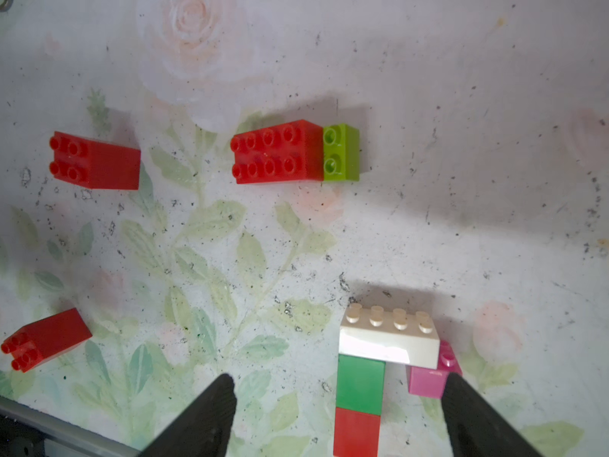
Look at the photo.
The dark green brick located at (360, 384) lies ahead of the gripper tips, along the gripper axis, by 0.052 m.
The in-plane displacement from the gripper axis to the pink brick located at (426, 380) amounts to 0.056 m right and 0.062 m down.
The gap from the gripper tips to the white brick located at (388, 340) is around 0.077 m.
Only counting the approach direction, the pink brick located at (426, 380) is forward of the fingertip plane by 0.047 m.
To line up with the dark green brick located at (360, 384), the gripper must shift right.
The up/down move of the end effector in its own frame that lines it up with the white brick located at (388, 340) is 0.040 m down.
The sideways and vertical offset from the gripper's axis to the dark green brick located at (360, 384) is 0.014 m right and 0.072 m down.
